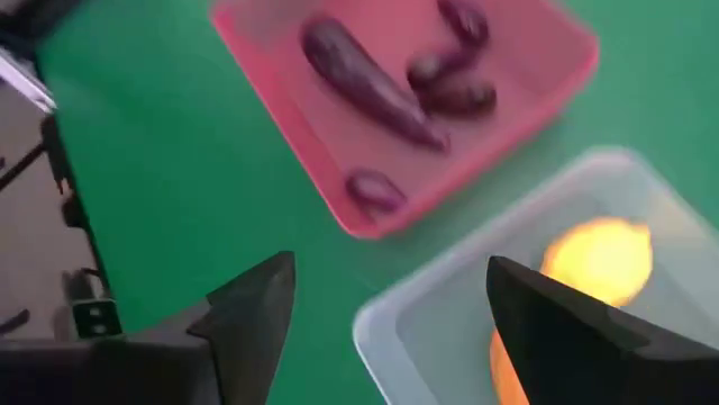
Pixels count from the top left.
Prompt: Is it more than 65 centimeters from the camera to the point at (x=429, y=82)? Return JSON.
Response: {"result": false}

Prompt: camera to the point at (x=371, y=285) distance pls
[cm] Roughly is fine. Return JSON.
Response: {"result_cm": 29}

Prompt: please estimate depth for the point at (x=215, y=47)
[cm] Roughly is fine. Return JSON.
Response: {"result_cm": 40}

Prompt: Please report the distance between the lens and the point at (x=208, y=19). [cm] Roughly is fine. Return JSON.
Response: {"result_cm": 41}

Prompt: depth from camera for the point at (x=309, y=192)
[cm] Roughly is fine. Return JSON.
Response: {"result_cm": 32}

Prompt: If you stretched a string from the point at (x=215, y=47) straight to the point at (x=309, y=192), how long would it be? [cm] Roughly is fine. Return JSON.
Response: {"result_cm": 21}

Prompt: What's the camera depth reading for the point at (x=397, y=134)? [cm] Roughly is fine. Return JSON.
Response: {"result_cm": 31}

